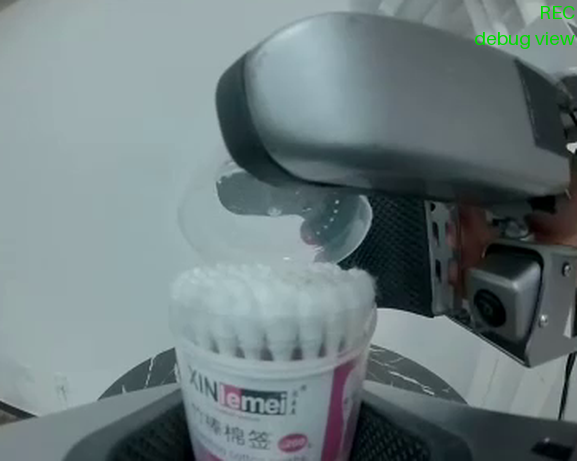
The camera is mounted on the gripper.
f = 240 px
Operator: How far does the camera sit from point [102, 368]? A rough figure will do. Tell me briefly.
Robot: Maybe 76 cm.
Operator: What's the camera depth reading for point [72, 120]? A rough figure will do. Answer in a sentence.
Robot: The depth is 77 cm.
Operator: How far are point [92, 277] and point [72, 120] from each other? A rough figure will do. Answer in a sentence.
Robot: They're about 68 cm apart.
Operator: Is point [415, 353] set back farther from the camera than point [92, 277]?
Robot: yes
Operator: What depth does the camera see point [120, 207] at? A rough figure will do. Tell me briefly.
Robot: Around 79 cm.
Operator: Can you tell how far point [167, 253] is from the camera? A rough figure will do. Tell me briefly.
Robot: Close to 81 cm.
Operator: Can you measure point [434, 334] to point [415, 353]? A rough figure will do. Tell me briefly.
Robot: 12 cm or so.
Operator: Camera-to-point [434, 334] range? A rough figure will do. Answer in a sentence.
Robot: The camera is 92 cm from point [434, 334].
